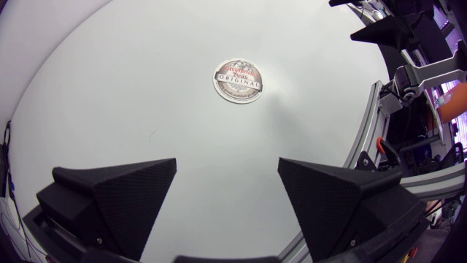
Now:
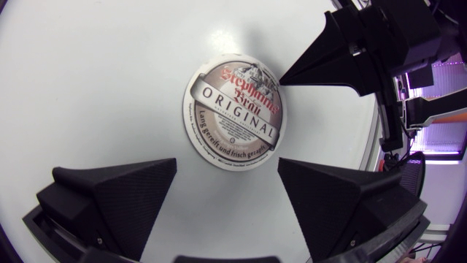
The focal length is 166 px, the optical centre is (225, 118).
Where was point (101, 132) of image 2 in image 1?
[161, 101]
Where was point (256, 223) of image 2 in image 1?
[233, 156]
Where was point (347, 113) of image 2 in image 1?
[320, 98]
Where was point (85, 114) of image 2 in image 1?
[155, 95]
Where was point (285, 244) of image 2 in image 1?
[264, 190]
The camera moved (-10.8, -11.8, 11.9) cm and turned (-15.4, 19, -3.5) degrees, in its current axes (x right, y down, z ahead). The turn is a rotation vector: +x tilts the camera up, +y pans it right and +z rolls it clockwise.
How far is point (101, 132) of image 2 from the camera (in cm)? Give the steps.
In image 1: (161, 101)
Lens distortion: too large to triangulate
Depth ~ 9.2 cm
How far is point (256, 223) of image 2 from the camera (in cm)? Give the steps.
In image 1: (233, 156)
Lens distortion: too large to triangulate
Depth ~ 14.2 cm
